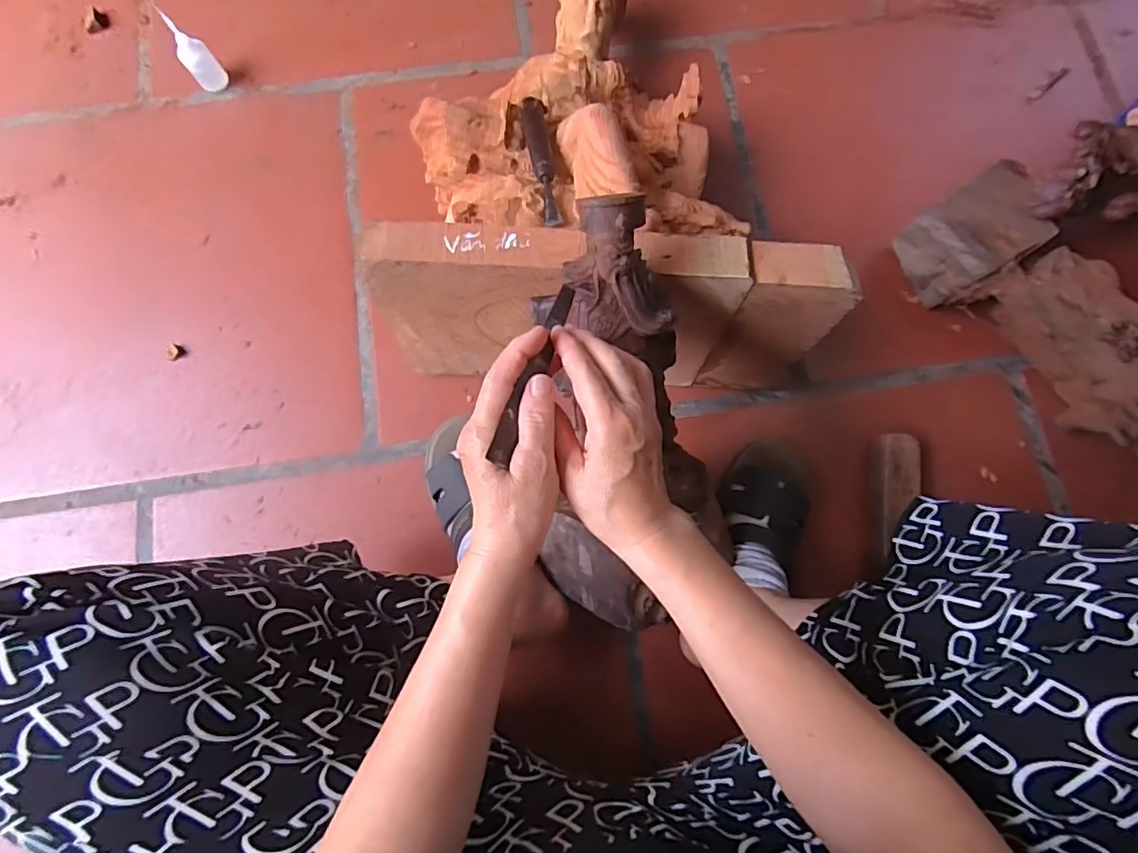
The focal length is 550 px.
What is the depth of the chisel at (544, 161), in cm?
54.0
